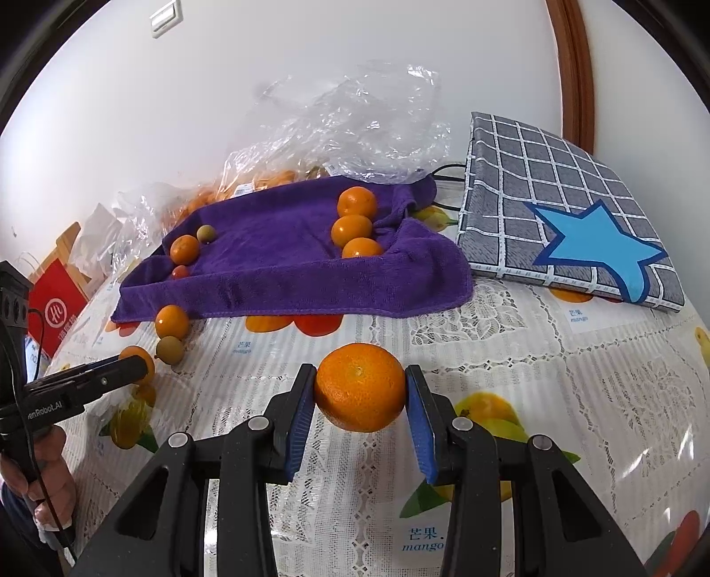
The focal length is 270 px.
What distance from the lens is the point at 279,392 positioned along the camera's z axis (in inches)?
6.17

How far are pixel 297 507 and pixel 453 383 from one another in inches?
4.18

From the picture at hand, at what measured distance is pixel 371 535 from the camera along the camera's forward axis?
0.087 m

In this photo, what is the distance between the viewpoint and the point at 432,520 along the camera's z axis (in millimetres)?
86

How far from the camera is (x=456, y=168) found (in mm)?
367

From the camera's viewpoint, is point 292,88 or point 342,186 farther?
point 292,88

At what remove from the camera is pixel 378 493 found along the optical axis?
0.339 feet

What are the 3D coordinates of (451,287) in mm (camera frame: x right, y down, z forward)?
(64, -10, 183)

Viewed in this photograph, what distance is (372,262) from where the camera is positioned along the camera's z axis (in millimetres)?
177

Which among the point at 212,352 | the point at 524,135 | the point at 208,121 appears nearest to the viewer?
the point at 212,352

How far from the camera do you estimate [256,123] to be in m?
0.394

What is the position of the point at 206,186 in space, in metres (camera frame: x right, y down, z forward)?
(-0.326, -0.244, 0.472)

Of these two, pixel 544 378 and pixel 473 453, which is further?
pixel 544 378

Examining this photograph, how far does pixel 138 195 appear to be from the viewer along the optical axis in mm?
335

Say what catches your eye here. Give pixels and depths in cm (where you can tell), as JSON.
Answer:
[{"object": "purple towel", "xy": [284, 266], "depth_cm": 18.9}, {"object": "crinkled clear plastic bag", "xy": [355, 124]}]

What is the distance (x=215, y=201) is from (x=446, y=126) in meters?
0.428

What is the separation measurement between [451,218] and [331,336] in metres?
0.194

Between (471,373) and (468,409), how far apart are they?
23 mm
